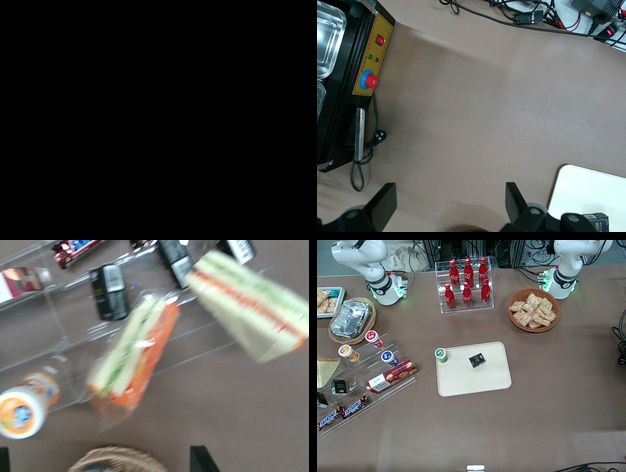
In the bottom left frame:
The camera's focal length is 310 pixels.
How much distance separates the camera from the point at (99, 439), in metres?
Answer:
0.585 metres from the camera.
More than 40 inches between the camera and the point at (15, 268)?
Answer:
no
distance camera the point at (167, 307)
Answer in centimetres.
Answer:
About 37.1 centimetres from the camera.
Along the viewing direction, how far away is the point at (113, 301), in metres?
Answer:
Roughly 0.388 metres.
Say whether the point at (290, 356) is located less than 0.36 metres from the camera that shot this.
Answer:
no
